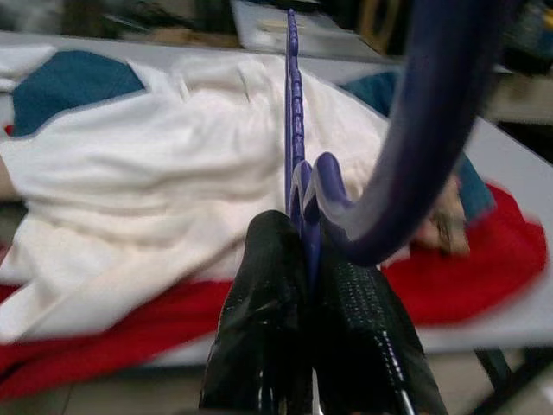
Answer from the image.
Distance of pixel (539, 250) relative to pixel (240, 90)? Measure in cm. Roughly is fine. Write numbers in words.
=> Twenty-nine centimetres.
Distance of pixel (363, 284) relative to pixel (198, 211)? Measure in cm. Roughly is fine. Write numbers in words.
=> Twenty centimetres.
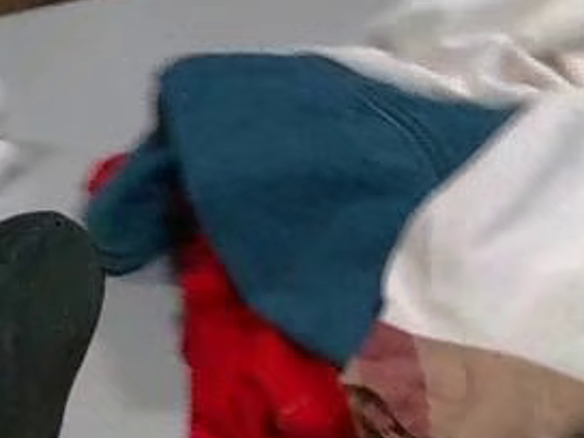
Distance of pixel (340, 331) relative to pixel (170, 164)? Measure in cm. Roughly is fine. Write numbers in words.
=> Eleven centimetres.
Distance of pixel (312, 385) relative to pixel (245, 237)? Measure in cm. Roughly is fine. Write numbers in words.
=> Six centimetres.
